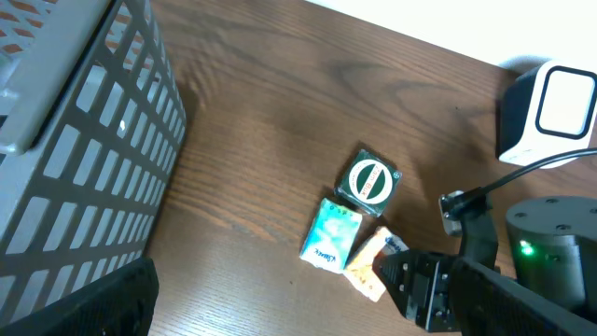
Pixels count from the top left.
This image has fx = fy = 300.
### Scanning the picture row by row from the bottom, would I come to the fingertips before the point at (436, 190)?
yes

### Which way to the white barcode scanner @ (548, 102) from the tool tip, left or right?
right

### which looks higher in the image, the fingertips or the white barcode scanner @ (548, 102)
the white barcode scanner @ (548, 102)

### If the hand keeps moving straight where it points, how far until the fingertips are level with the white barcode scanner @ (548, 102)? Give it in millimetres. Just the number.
299

